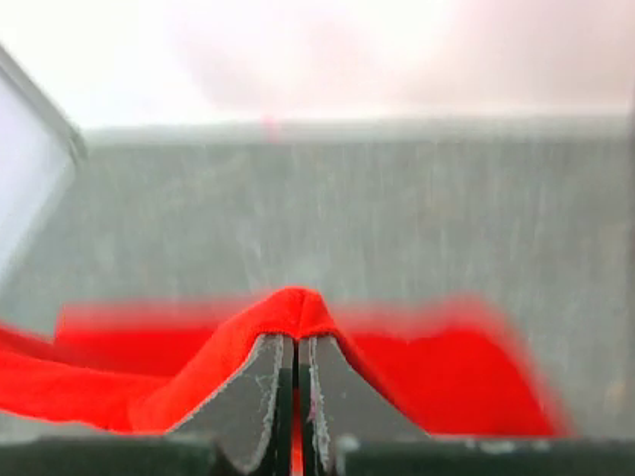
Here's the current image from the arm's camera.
- Looking from the camera, how much further away is pixel 180,254 than pixel 594,286? Tell me briefly.
- Pixel 180,254 is 21.3 cm farther back.
- What's the range from the camera to pixel 242,32? Tell me briefly.
- Depth: 76.6 cm.
- Checking: how far is pixel 287,88 from my camera right now? Tell me briefly.
- That's 82.6 cm.
- Who is nearer to the camera, pixel 323,347 or pixel 378,238? Tell me briefly.
- Pixel 323,347 is closer to the camera.
- How far back from the lens is pixel 145,148? Tell me briefly.
- I'd say 99.0 cm.
- What's the length of the vector from pixel 180,254 to pixel 287,88? Tell me briefly.
- approx 27.2 cm
- What is the distance between pixel 323,347 and pixel 378,238, measured point to point? Tell me briefly.
- About 61.4 cm.
